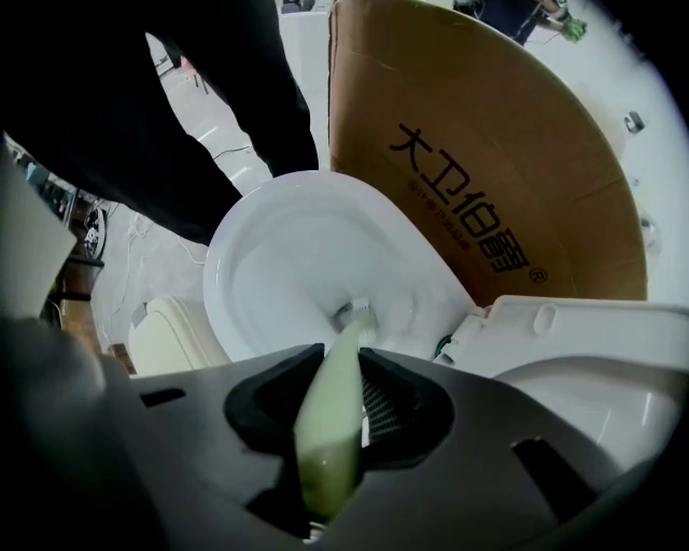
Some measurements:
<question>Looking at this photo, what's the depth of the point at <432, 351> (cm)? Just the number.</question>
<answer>21.4</answer>
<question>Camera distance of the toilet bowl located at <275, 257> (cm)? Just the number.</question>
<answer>32.4</answer>
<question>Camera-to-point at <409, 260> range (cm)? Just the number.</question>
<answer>26.7</answer>
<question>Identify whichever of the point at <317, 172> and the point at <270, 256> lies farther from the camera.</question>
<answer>point at <270, 256></answer>
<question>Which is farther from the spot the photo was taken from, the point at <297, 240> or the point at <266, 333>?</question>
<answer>point at <297, 240></answer>
